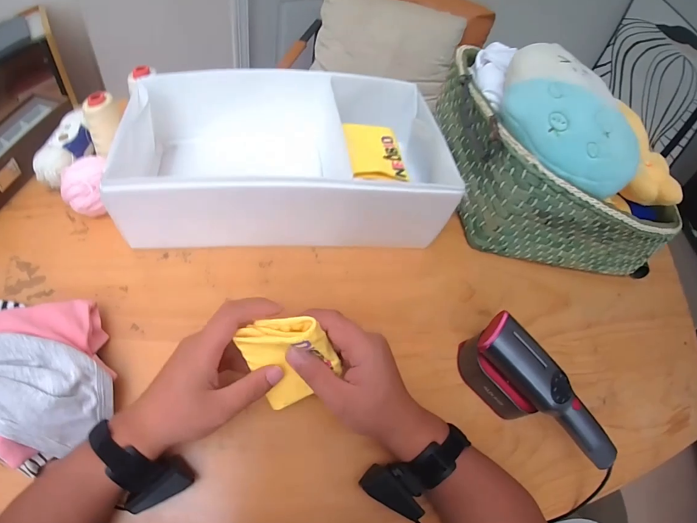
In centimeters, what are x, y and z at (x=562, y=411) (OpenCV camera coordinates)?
(23.9, 14.7, 33.2)

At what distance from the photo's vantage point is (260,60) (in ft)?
4.588

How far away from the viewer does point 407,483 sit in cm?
29.9

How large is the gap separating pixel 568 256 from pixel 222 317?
485 mm

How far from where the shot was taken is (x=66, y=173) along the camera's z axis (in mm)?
349

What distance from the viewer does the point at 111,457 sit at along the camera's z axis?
219 millimetres

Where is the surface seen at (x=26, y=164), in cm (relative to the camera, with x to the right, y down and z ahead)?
(-45.4, -15.9, 38.5)

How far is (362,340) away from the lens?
11.59 inches

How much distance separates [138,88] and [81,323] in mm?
303

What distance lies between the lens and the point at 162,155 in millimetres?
471

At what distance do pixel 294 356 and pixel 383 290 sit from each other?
0.171m

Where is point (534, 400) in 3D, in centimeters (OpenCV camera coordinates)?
(20.6, 13.7, 34.5)

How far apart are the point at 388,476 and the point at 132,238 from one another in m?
0.372

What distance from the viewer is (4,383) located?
0.711 feet

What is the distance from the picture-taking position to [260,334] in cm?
28.7

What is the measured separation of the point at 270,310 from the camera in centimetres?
29.8

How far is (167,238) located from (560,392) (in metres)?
0.463
